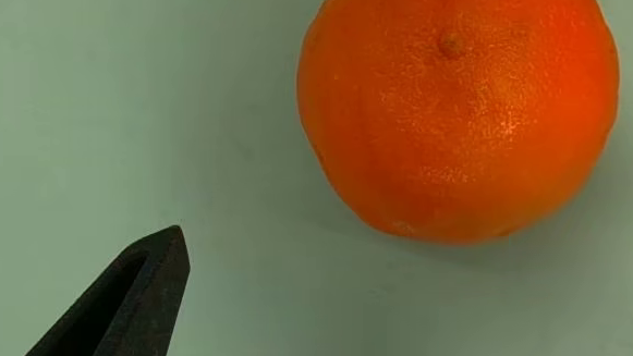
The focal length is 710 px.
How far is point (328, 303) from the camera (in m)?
0.22
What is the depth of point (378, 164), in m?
0.15
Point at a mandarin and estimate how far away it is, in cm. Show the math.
Location: (457, 78)
Edge pixels: (314, 150), (601, 12)
Apparent size = sqrt((601 - 314)^2 + (150 - 12)^2) = 318 px
Actual size ≈ 6.6 cm
Depth = focal length * actual size / apparent size = 710 * 6.6 / 318 = 14.7 cm
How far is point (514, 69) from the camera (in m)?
0.14
